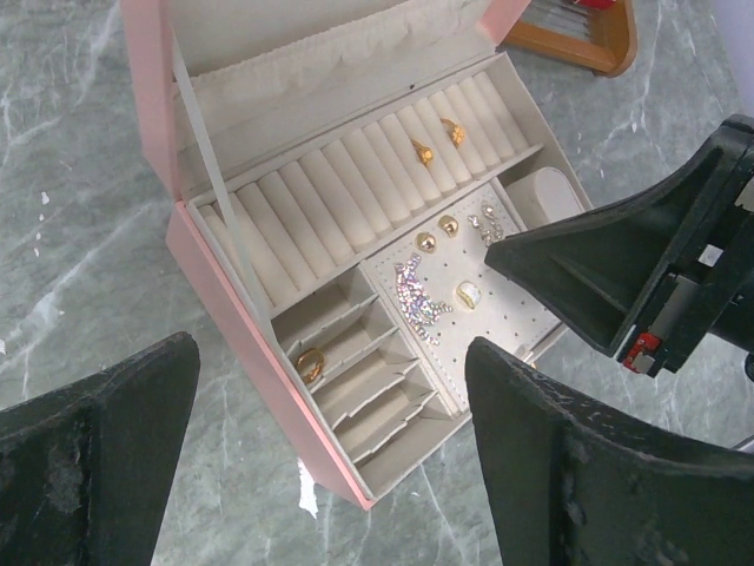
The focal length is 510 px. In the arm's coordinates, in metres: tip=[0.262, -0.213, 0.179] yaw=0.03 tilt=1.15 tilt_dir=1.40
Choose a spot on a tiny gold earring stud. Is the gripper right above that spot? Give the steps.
Tiny gold earring stud: at (427, 156)
Going straight down, the gripper lands at: (224, 372)
Error right in the picture ≈ 0.095 m
Error up in the picture ≈ 0.124 m
Picture right, in the arm's axes = (cos(yaw), sin(yaw)) = (cos(0.03), sin(0.03)) = (1.000, 0.030)
Picture up, in the arm's axes = (-sin(yaw), cos(yaw)) = (-0.030, 1.000)
Move = error right · picture right + error up · picture up = 0.095 · (1.000, 0.030) + 0.124 · (-0.030, 1.000) = (0.091, 0.127) m
Target = tip + move = (0.262, -0.213) + (0.091, 0.127) = (0.353, -0.086) m
Distance to move = √(0.091² + 0.127²) = 0.156 m
Lined up (within 0.02 m)? 0.156 ≥ 0.02, so no
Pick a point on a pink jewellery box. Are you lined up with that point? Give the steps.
Pink jewellery box: at (343, 126)
Going straight down, the gripper lands at: (224, 372)
Error right in the picture ≈ 0.041 m
Error up in the picture ≈ 0.128 m
Picture right, in the arm's axes = (cos(yaw), sin(yaw)) = (cos(0.03), sin(0.03)) = (1.000, 0.030)
Picture up, in the arm's axes = (-sin(yaw), cos(yaw)) = (-0.030, 1.000)
Move = error right · picture right + error up · picture up = 0.041 · (1.000, 0.030) + 0.128 · (-0.030, 1.000) = (0.037, 0.129) m
Target = tip + move = (0.262, -0.213) + (0.037, 0.129) = (0.299, -0.084) m
Distance to move = √(0.037² + 0.129²) = 0.134 m
Lined up (within 0.02 m)? 0.134 ≥ 0.02, so no
